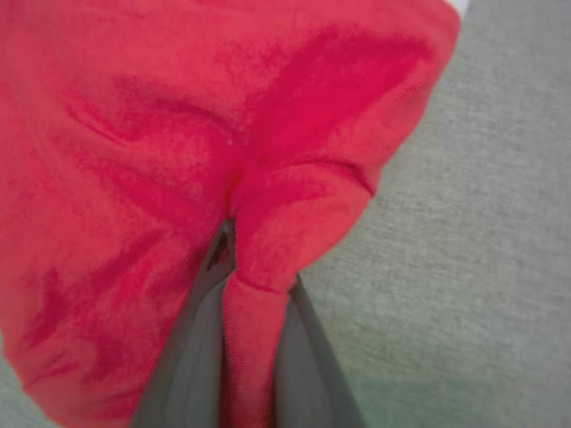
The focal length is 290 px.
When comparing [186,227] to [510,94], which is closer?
[186,227]

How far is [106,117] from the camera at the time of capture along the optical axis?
9.9 centimetres

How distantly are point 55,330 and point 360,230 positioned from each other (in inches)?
4.31

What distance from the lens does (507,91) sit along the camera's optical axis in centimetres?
11.9

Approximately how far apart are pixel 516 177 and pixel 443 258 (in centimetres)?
4.2

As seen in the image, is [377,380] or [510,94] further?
[510,94]

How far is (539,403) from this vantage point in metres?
0.099

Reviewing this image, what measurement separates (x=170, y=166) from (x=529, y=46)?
15.2 centimetres

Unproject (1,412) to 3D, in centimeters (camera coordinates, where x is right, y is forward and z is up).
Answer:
(-10.0, 8.7, -7.1)

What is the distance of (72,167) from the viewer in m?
0.097

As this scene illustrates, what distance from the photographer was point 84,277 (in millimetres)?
92

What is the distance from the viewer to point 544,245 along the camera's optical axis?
108 mm

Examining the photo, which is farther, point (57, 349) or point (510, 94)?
point (510, 94)

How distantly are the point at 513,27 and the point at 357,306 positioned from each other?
0.133m

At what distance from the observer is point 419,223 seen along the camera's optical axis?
105 millimetres

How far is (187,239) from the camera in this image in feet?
0.308

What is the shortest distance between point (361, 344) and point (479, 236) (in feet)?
0.180

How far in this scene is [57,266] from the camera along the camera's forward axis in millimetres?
91

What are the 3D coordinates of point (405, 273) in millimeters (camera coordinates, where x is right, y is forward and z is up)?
(40, 102, -20)

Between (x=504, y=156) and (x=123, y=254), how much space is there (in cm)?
14.0

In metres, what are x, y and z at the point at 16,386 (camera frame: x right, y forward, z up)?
(-0.094, 0.088, -0.061)
